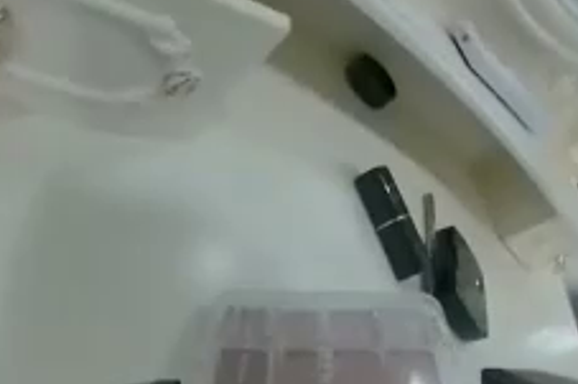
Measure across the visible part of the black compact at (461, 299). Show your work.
Actual span ~ 8.4 cm
Edge pixels: (444, 227), (472, 340)
Span in the image = sqrt((472 - 444)**2 + (340 - 227)**2) = 116 px
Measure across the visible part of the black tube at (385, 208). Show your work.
Actual span ~ 7.4 cm
Edge pixels: (369, 172), (416, 276)
Span in the image = sqrt((416 - 369)**2 + (276 - 172)**2) = 114 px
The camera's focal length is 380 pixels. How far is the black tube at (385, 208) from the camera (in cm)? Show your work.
Depth = focal length * actual span / span in the image = 380 * 7.4 / 114 = 24.7 cm
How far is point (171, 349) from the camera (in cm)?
12.6
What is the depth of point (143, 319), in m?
0.124
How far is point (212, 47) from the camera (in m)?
0.120
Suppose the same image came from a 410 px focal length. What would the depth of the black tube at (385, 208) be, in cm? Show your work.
Depth = focal length * actual span / span in the image = 410 * 7.4 / 114 = 26.6 cm
